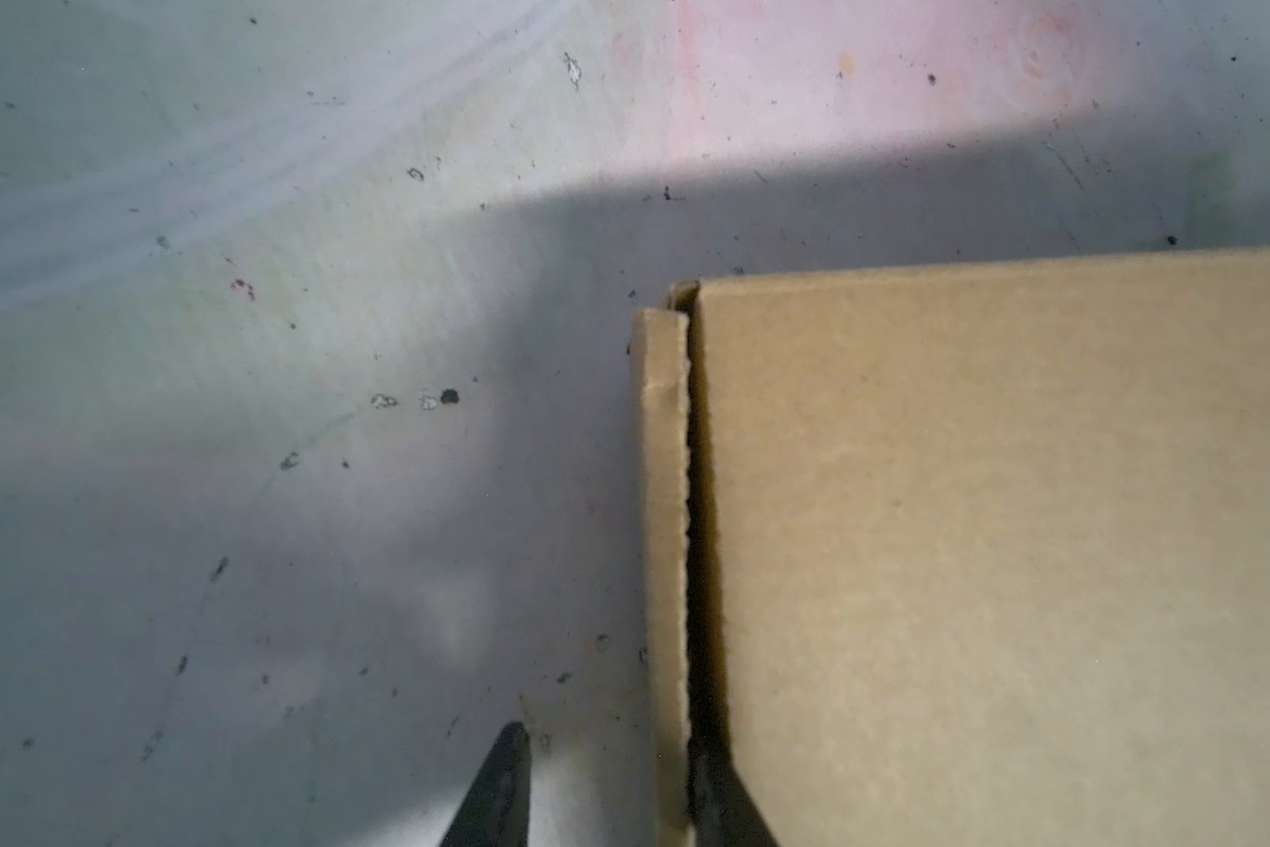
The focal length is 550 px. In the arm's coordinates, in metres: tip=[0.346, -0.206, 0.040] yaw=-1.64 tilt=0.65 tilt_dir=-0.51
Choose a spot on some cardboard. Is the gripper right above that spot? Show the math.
Cardboard: pixel (1037, 601)
Going straight down, the gripper lands at: (552, 686)
Gap right in the image ≈ 0.089 m
Gap up in the image ≈ 0.020 m
Image right, in the arm's axes = (cos(yaw), sin(yaw)) = (cos(-1.64), sin(-1.64)) = (-0.069, -0.998)
Image up, in the arm's axes = (-sin(yaw), cos(yaw)) = (0.998, -0.069)
Move = gap right × image right + gap up × image up = 0.089 × (-0.069, -0.998) + 0.020 × (0.998, -0.069) = (0.014, -0.090) m
Goal = tip + move = (0.346, -0.206) + (0.014, -0.090) = (0.360, -0.296) m
Length of the move = √(0.014² + (-0.090)²) = 0.091 m
Lined up (within 0.02 m)? 0.091 ≥ 0.02, so no
